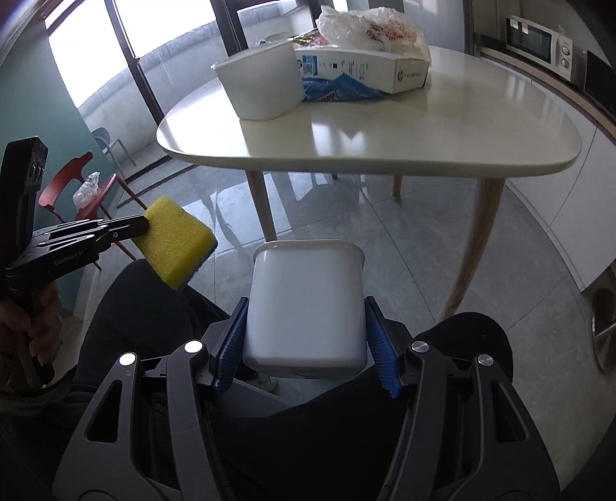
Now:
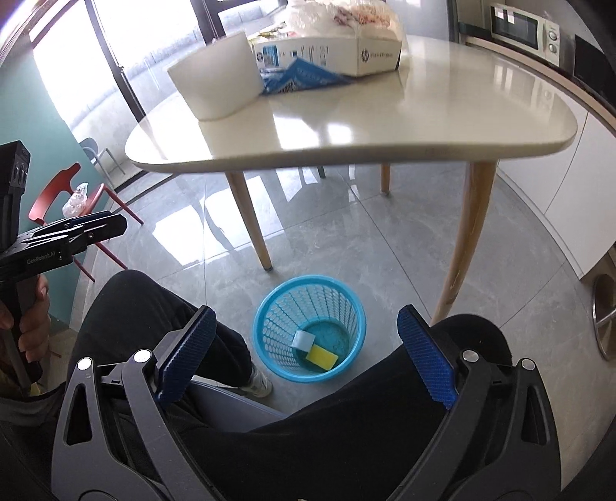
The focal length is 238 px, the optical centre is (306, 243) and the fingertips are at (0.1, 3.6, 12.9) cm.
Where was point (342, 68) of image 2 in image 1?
[379, 85]
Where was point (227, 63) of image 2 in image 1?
[276, 69]
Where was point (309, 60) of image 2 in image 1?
[350, 74]
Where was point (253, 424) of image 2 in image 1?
[267, 412]
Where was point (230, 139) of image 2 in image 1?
[271, 141]
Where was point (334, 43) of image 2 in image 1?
[373, 61]
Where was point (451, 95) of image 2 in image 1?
[470, 115]
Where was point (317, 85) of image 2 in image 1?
[355, 98]
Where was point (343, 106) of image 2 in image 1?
[377, 120]
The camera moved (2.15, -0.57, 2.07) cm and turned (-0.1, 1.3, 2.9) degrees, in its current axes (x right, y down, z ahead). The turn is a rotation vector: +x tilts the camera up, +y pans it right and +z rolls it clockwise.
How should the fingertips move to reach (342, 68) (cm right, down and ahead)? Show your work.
In image 1: (379, 85)
Lens distortion: too large to triangulate
Depth ≈ 13.9 cm
Right of the camera ≈ 2.6 cm
Down from the camera ≈ -12.9 cm
Offset = (right, down, depth) - fingertips = (2.6, -12.9, 13.9) - (0.1, 3.6, 12.9) = (2.5, -16.5, 1.0) cm
If I closed now, would that point be between the fingertips? no
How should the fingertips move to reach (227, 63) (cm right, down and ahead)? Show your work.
In image 1: (276, 69)
Lens distortion: too large to triangulate
Depth ≈ 12.4 cm
Right of the camera ≈ -5.5 cm
Down from the camera ≈ -12.7 cm
Offset = (right, down, depth) - fingertips = (-5.5, -12.7, 12.4) - (0.1, 3.6, 12.9) = (-5.6, -16.3, -0.5) cm
If I closed now, would that point be between the fingertips? no
